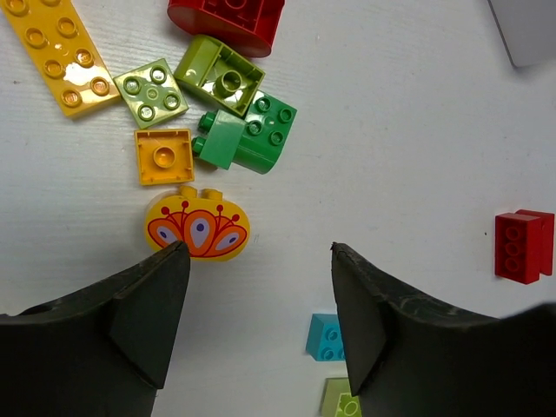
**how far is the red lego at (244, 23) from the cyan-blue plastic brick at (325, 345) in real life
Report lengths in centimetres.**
23.1 centimetres

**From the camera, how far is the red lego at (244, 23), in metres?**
0.192 metres

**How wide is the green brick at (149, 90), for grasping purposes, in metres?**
0.030 metres

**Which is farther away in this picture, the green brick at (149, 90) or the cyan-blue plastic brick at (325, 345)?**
The cyan-blue plastic brick

